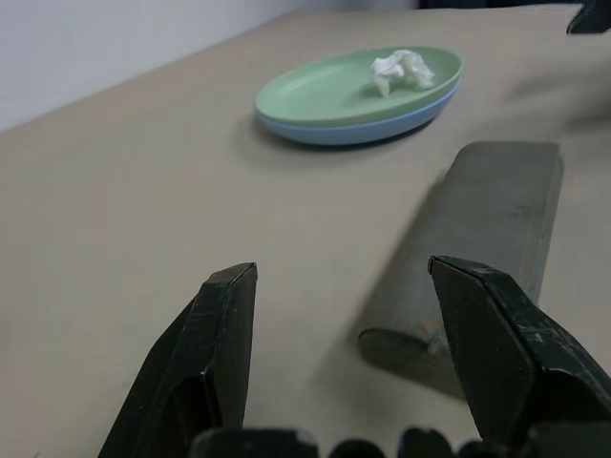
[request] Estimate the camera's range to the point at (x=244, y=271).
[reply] 90 mm
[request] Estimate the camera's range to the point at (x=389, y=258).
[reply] 200 mm
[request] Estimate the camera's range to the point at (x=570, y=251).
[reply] 180 mm
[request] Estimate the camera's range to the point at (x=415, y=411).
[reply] 132 mm
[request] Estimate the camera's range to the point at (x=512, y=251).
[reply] 152 mm
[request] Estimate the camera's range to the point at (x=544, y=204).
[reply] 173 mm
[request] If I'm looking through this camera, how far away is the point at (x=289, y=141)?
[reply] 327 mm
